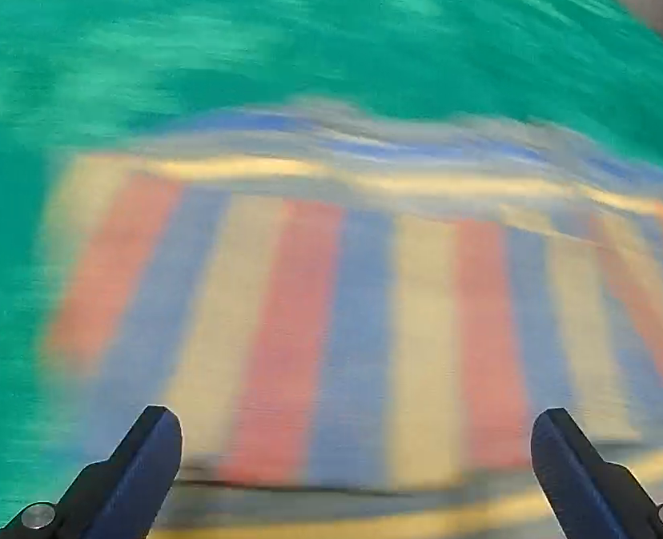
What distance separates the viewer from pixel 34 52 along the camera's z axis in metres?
0.279

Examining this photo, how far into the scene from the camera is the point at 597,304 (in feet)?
0.750

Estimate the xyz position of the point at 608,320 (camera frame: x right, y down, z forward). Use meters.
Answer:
(0.142, 0.026, 0.224)

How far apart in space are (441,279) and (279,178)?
0.093m

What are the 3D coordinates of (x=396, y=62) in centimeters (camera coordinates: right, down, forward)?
(4.5, -14.6, 32.5)

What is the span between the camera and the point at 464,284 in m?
0.222

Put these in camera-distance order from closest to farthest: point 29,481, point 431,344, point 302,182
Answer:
1. point 29,481
2. point 431,344
3. point 302,182

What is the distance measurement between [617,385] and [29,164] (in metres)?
0.319

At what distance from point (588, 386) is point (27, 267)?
0.260m

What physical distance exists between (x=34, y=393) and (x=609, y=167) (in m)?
0.359

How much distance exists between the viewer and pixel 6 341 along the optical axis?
16.9cm

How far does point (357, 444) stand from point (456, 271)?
0.096 metres

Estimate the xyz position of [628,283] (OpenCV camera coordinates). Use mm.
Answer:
(168, 7, 242)

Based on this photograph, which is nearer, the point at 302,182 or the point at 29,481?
the point at 29,481

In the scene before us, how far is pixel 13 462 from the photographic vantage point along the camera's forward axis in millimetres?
144

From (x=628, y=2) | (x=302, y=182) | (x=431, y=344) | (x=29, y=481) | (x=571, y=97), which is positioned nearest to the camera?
(x=29, y=481)

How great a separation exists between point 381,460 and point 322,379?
3.9cm

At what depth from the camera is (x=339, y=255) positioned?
0.220 m

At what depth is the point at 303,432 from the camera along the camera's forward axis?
0.172m

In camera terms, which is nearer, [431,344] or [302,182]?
[431,344]

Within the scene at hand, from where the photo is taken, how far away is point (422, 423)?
181mm

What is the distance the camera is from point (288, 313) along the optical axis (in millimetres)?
201

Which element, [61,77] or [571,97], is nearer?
[61,77]
